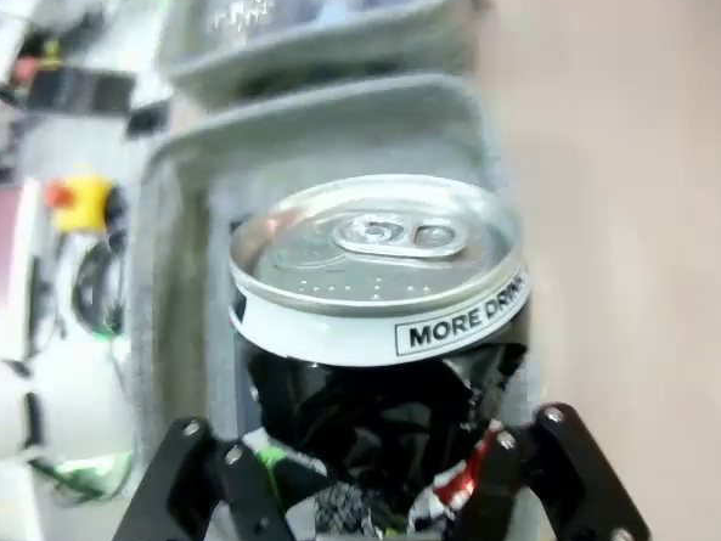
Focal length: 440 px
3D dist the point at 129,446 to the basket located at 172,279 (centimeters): 32
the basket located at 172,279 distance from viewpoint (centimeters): 27
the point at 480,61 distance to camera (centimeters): 31
